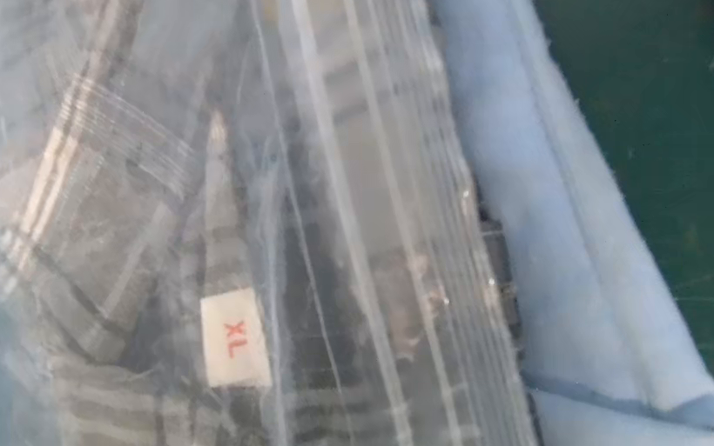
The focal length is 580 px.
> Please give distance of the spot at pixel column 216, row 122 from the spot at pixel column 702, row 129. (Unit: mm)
Approx. 111 mm.
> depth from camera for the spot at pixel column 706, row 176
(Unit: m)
Approx. 0.12 m.
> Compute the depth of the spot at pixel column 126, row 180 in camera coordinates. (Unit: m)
Approx. 0.16 m.
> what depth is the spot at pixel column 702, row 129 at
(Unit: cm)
Approx. 12 cm.
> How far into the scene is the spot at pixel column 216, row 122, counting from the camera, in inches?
Approx. 6 in.
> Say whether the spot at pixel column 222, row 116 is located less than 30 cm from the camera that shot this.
Yes.
